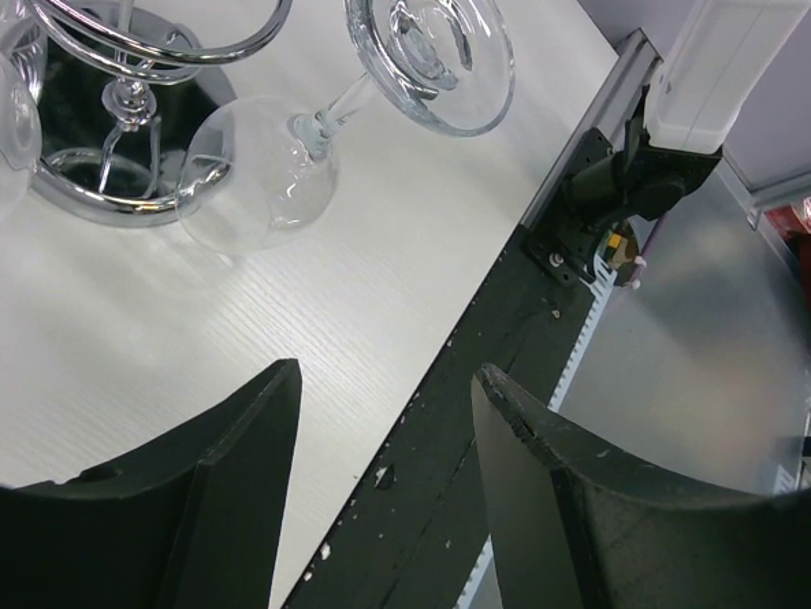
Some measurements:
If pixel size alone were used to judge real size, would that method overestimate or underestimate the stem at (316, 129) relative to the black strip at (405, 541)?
Overestimate.
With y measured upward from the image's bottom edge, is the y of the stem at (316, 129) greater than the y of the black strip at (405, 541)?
Yes.
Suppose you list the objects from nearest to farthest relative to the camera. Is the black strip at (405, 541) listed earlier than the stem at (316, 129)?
No.
